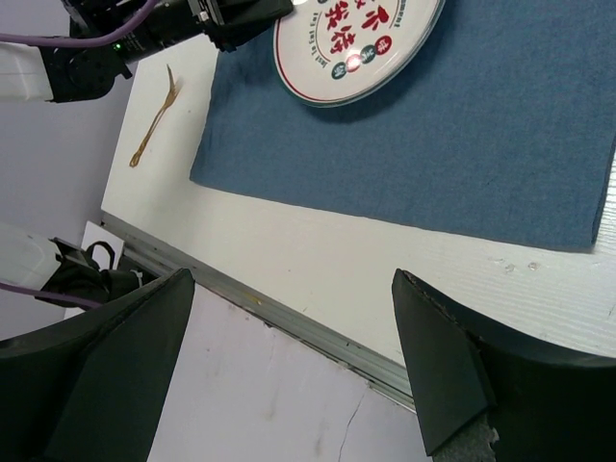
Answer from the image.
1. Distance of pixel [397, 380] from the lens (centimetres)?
31.0
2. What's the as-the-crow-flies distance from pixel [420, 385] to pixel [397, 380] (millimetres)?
210
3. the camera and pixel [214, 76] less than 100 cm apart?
Yep.
